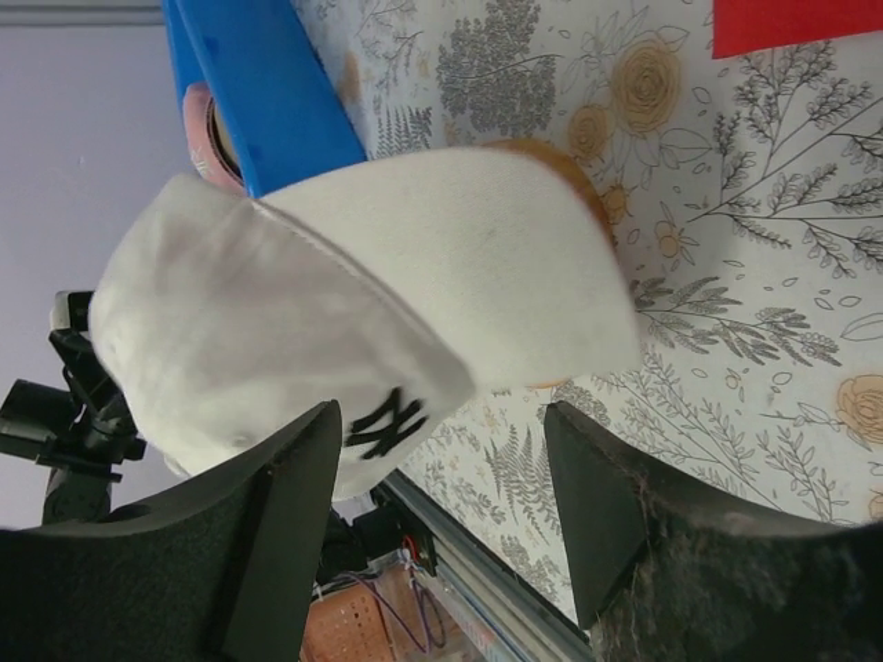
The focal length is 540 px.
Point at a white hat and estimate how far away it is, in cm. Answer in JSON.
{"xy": [396, 288], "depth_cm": 20.1}
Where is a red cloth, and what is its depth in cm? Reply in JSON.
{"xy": [749, 26], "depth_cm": 18.9}
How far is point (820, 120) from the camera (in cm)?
18.3
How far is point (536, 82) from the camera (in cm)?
29.9
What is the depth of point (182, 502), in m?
0.077
